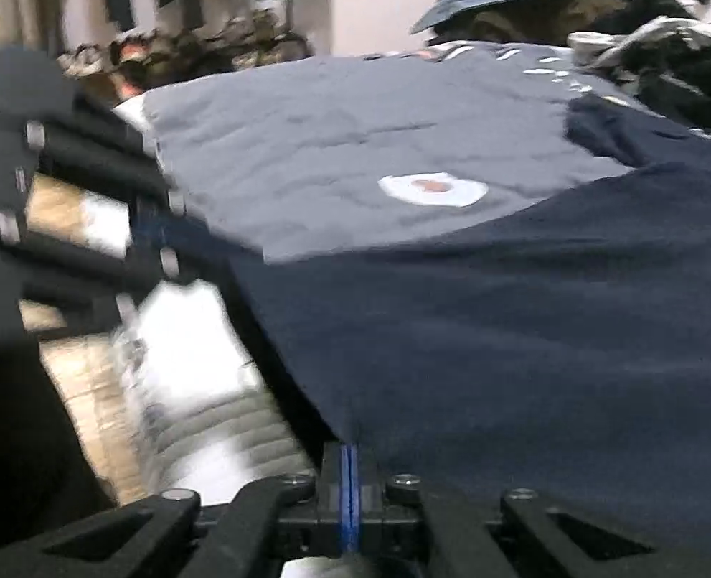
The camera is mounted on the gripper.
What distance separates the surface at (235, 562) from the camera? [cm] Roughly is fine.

About 7 cm from the camera.

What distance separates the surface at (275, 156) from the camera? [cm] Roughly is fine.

About 42 cm from the camera.

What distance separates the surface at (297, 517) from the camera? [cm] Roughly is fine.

About 9 cm from the camera.

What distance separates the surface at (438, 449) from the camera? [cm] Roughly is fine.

About 20 cm from the camera.

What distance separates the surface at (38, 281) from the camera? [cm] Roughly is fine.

About 15 cm from the camera.

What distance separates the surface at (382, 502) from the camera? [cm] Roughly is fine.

About 10 cm from the camera.

